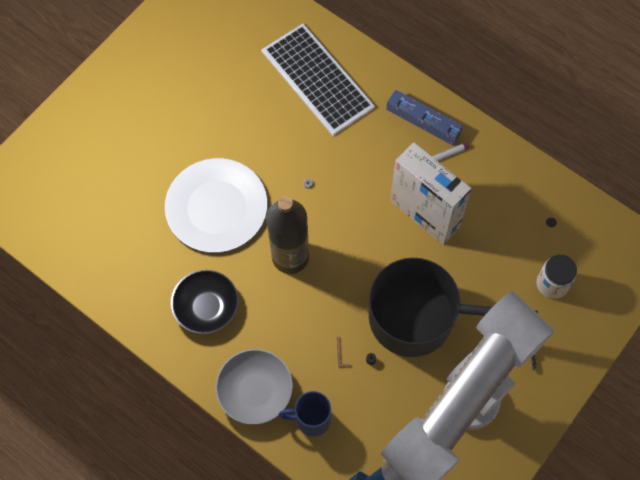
### I'd like the distance from the camera to the spot at pixel column 243, row 188.
(A) 4.1 ft
(B) 8.4 ft
B

### Is the keyboard at column 318, row 79 more than 20 ft from where the picture was taken?
(A) Yes
(B) No
B

### Give me the depth of the spot at pixel column 217, row 173.
(A) 5.6 ft
(B) 8.4 ft
B

